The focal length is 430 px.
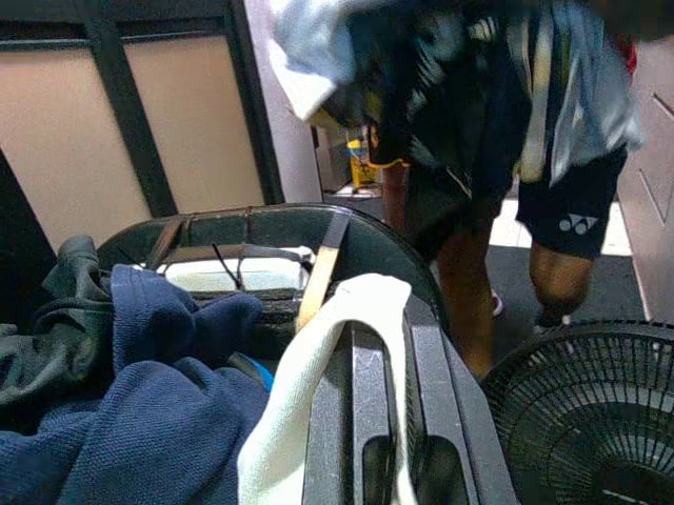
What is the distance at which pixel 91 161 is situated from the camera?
2.538 feet

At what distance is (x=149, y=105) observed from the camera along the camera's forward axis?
33.60 inches

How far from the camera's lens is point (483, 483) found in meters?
0.06

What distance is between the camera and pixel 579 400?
17.07 inches

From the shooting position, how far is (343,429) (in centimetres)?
6.9

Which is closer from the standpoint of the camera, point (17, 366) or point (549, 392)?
point (17, 366)

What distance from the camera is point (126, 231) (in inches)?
17.97

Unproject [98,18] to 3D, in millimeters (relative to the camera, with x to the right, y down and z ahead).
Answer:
(-432, -411, 763)

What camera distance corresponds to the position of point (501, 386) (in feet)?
1.55

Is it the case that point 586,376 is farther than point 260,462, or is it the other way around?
point 586,376

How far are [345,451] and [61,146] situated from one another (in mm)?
844

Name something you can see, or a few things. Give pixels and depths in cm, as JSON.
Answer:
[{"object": "floor fan", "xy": [591, 411], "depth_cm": 42.8}]

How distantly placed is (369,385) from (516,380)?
45.0 cm

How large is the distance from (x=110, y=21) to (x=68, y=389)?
0.82 meters

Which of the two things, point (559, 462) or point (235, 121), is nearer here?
point (559, 462)

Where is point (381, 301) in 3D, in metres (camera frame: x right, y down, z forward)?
(0.009, 0.012, 0.091)

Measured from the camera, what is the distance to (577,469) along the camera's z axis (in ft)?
1.42

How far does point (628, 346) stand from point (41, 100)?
890 millimetres
